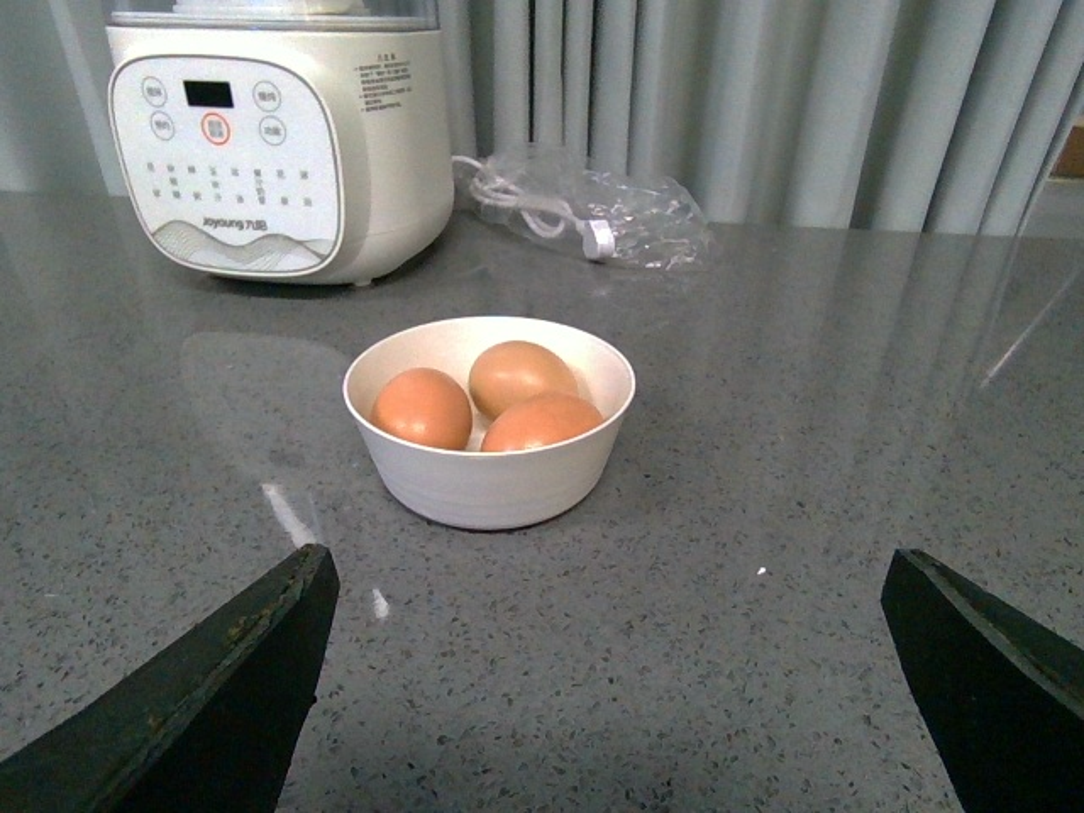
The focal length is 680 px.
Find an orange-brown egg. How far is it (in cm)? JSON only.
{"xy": [514, 371], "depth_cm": 30.0}
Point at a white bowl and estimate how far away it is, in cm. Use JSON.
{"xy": [476, 490], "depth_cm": 24.6}
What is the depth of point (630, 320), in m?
0.462
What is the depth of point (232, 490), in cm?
29.1
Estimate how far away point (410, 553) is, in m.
0.258
